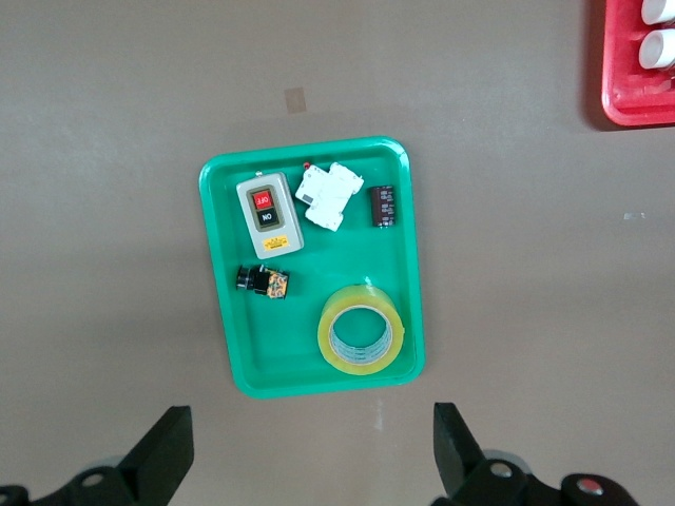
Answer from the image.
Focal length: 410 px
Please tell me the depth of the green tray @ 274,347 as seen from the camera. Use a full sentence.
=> The green tray @ 274,347 has a depth from the camera of 57.9 cm.
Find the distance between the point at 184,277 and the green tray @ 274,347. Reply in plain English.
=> Straight-line distance, the point at 184,277 to the green tray @ 274,347: 15.8 cm.
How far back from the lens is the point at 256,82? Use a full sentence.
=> The image puts the point at 256,82 at a depth of 50.2 cm.
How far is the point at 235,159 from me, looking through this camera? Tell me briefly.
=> The point at 235,159 sits 49.9 cm from the camera.
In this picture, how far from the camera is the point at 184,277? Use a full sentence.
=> From the lens, the point at 184,277 is about 55.5 cm away.
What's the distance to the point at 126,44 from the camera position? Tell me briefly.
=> The point at 126,44 sits 49.1 cm from the camera.
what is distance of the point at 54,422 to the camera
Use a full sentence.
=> The image puts the point at 54,422 at a depth of 59.9 cm.
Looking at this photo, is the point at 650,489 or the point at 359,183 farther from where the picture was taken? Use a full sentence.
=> Of the pair the point at 650,489 and the point at 359,183, the one farther out is the point at 650,489.
